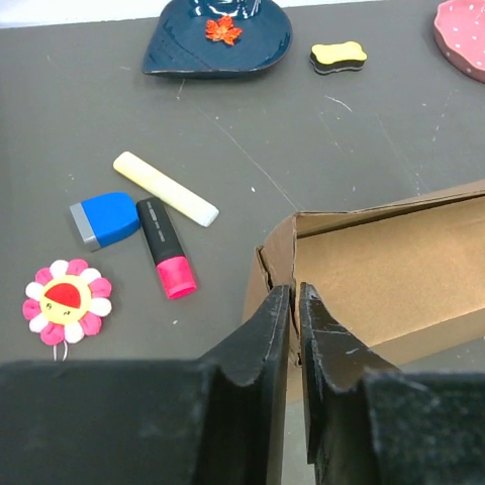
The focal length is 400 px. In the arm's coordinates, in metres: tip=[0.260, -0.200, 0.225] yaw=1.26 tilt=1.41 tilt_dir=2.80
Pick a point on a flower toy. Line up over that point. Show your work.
Flower toy: pixel (65, 301)
Spot straight below the gripper: (251, 392)
Gap right in the picture ≈ -0.156 m
Gap up in the picture ≈ 0.061 m
Picture right, in the arm's axes = (cos(yaw), sin(yaw)) = (cos(1.26), sin(1.26)) = (0.306, 0.952)
Picture up, in the arm's axes = (-sin(yaw), cos(yaw)) = (-0.952, 0.306)
Move = gap right * picture right + gap up * picture up = -0.156 * (0.306, 0.952) + 0.061 * (-0.952, 0.306) = (-0.106, -0.130) m
Goal = tip + move = (0.260, -0.200) + (-0.106, -0.130) = (0.154, -0.330) m
Length of the move = sqrt((-0.106)^2 + (-0.130)^2) = 0.168 m
Lined up before the move (within 0.02 m)? 0.168 >= 0.02, so no
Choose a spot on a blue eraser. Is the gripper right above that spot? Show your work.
Blue eraser: pixel (106, 218)
Spot straight below the gripper: (251, 392)
Gap right in the picture ≈ -0.140 m
Gap up in the picture ≈ 0.140 m
Picture right, in the arm's axes = (cos(yaw), sin(yaw)) = (cos(1.26), sin(1.26)) = (0.306, 0.952)
Picture up, in the arm's axes = (-sin(yaw), cos(yaw)) = (-0.952, 0.306)
Move = gap right * picture right + gap up * picture up = -0.140 * (0.306, 0.952) + 0.140 * (-0.952, 0.306) = (-0.176, -0.090) m
Goal = tip + move = (0.260, -0.200) + (-0.176, -0.090) = (0.084, -0.290) m
Length of the move = sqrt((-0.176)^2 + (-0.090)^2) = 0.198 m
Lined up (within 0.02 m)? 0.198 >= 0.02, so no
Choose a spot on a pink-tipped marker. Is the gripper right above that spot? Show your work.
Pink-tipped marker: pixel (166, 261)
Spot straight below the gripper: (251, 392)
Gap right in the picture ≈ -0.083 m
Gap up in the picture ≈ 0.105 m
Picture right, in the arm's axes = (cos(yaw), sin(yaw)) = (cos(1.26), sin(1.26)) = (0.306, 0.952)
Picture up, in the arm's axes = (-sin(yaw), cos(yaw)) = (-0.952, 0.306)
Move = gap right * picture right + gap up * picture up = -0.083 * (0.306, 0.952) + 0.105 * (-0.952, 0.306) = (-0.125, -0.047) m
Goal = tip + move = (0.260, -0.200) + (-0.125, -0.047) = (0.135, -0.247) m
Length of the move = sqrt((-0.125)^2 + (-0.047)^2) = 0.134 m
Lined up (within 0.02 m)? 0.134 >= 0.02, so no
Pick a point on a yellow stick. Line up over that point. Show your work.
Yellow stick: pixel (165, 188)
Spot straight below the gripper: (251, 392)
Gap right in the picture ≈ -0.097 m
Gap up in the picture ≈ 0.184 m
Picture right, in the arm's axes = (cos(yaw), sin(yaw)) = (cos(1.26), sin(1.26)) = (0.306, 0.952)
Picture up, in the arm's axes = (-sin(yaw), cos(yaw)) = (-0.952, 0.306)
Move = gap right * picture right + gap up * picture up = -0.097 * (0.306, 0.952) + 0.184 * (-0.952, 0.306) = (-0.205, -0.036) m
Goal = tip + move = (0.260, -0.200) + (-0.205, -0.036) = (0.055, -0.236) m
Length of the move = sqrt((-0.205)^2 + (-0.036)^2) = 0.208 m
Lined up before the move (within 0.02 m)? 0.208 >= 0.02, so no
